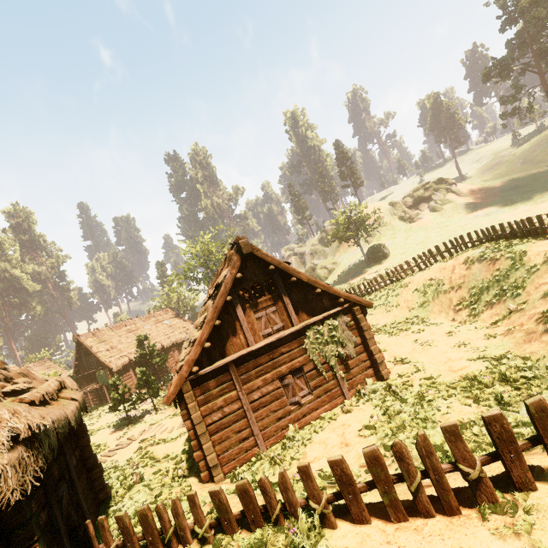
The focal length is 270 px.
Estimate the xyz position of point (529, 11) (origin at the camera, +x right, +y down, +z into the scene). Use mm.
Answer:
(34572, -35499, 37062)

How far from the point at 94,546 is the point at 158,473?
5.07 m

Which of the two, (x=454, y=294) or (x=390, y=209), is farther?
(x=390, y=209)

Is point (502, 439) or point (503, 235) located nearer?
point (502, 439)

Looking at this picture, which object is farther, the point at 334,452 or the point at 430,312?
the point at 430,312

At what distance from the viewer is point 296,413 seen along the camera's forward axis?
10.8 metres

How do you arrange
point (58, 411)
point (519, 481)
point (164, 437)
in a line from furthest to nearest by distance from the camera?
point (164, 437)
point (58, 411)
point (519, 481)

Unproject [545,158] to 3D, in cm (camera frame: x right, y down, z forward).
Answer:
(5208, -2213, 5266)

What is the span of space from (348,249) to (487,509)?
5556 centimetres

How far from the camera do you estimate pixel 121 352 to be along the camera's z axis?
2969 cm

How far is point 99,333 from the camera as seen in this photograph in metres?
31.2

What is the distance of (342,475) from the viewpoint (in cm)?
459

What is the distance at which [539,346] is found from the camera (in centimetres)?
926

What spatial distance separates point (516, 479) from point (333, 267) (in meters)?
51.6

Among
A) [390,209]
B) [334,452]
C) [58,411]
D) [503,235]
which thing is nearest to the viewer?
[58,411]

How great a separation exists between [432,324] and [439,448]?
10.8 metres

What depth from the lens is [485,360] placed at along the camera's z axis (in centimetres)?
1036

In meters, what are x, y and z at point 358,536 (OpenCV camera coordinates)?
(1.34, 4.18, 4.36)

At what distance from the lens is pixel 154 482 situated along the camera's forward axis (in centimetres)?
981

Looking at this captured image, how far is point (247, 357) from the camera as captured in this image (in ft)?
35.0

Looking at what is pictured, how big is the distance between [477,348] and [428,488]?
8.60 metres

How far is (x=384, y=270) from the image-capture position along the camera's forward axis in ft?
121

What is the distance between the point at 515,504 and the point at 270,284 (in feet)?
40.6
